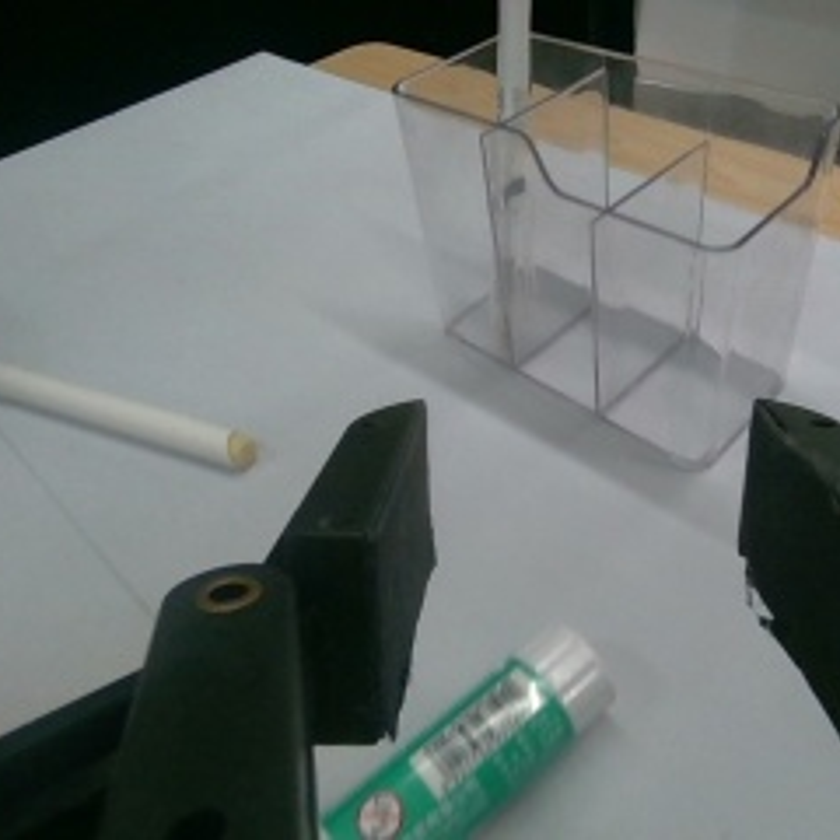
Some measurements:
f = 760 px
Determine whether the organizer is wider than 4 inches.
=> yes
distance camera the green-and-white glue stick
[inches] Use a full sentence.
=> Measured from the camera, the green-and-white glue stick is 6.5 inches away.
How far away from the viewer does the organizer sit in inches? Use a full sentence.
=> The distance from the camera to the organizer comes out to 8.3 inches.
